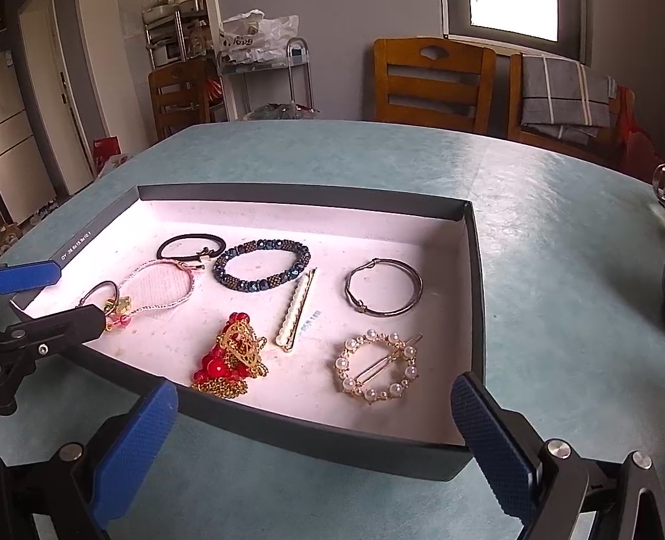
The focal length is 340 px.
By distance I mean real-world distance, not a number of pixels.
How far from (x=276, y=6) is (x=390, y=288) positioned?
1.356 metres

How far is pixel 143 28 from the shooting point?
174.1cm

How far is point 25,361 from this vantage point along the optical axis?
9.3cm

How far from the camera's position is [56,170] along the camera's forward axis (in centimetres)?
235.4

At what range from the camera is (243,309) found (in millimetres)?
202

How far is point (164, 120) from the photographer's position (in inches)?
59.54

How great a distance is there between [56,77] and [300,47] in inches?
108.26

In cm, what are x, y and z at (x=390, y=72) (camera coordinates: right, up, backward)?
(21.3, 69.0, -104.0)

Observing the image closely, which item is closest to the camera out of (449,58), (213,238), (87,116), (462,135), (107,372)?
(107,372)

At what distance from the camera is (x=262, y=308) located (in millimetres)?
202

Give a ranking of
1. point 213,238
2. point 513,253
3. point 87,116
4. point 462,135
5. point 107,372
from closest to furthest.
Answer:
point 107,372
point 513,253
point 213,238
point 462,135
point 87,116

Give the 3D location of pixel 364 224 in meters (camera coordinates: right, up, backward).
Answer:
(0.024, 0.033, -0.246)

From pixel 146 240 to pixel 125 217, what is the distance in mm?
33

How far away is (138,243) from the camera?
10.86 inches

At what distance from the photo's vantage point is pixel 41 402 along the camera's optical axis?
14.6 centimetres

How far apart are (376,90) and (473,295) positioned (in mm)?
1132

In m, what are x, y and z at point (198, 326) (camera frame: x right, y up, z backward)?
(-0.080, -0.034, -0.192)

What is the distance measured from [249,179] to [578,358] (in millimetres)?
349

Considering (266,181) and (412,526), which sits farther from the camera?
(266,181)

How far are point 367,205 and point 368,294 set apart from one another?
0.226 feet

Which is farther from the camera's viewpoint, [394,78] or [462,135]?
[394,78]

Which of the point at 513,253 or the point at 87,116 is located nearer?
the point at 513,253

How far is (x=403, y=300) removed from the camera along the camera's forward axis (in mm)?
201
